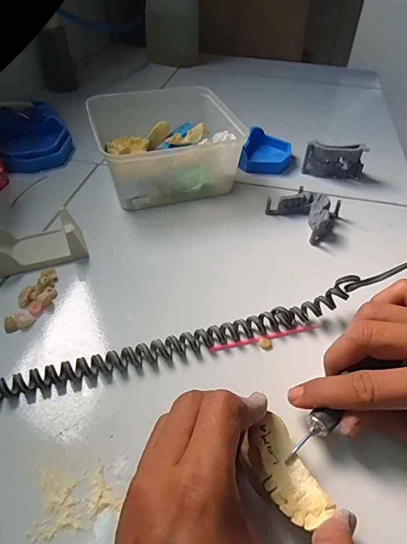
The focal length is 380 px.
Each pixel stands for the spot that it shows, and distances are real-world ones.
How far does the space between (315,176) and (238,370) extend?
30.2 centimetres

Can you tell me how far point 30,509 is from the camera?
22.4 centimetres

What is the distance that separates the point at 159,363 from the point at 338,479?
0.466 feet

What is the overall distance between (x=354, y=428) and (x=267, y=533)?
78mm

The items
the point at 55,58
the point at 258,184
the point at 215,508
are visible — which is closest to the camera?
the point at 215,508

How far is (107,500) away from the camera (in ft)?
0.745

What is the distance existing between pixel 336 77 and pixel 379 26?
1.066 meters

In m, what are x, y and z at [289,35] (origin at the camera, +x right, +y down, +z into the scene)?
(0.174, -0.474, 0.772)

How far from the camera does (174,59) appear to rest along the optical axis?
76.4 cm

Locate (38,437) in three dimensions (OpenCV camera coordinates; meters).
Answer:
(-0.108, 0.108, 0.252)

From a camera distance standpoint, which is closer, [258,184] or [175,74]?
[258,184]

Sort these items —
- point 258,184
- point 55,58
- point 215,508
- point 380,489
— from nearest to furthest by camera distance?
point 215,508, point 380,489, point 258,184, point 55,58

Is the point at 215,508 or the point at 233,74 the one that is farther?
the point at 233,74

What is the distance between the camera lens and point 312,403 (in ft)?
0.799

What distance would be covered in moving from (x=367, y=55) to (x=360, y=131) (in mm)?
1165

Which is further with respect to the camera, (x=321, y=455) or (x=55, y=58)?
(x=55, y=58)

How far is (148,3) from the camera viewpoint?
0.705 meters

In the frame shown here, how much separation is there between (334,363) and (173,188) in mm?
256

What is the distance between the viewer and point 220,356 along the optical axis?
300mm

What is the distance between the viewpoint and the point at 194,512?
0.160 m

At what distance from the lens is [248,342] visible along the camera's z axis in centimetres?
30.8

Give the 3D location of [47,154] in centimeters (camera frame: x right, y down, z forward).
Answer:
(-19.4, -14.5, 47.8)

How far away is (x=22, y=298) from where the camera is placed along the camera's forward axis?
12.97 inches
